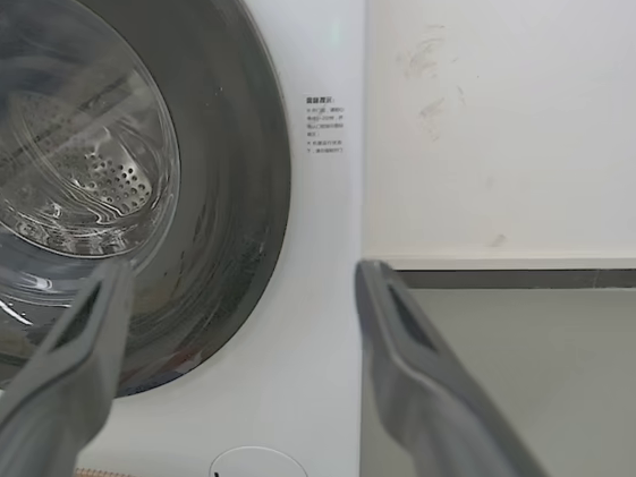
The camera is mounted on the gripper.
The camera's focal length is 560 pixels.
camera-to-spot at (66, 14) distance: 43.1 cm
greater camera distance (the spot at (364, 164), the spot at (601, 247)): the spot at (601, 247)
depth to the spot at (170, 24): 39.4 cm
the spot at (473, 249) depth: 116.3 cm
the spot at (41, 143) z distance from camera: 50.8 cm
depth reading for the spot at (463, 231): 115.0 cm
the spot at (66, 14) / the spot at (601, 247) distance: 105.1 cm
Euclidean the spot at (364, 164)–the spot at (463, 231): 73.0 cm
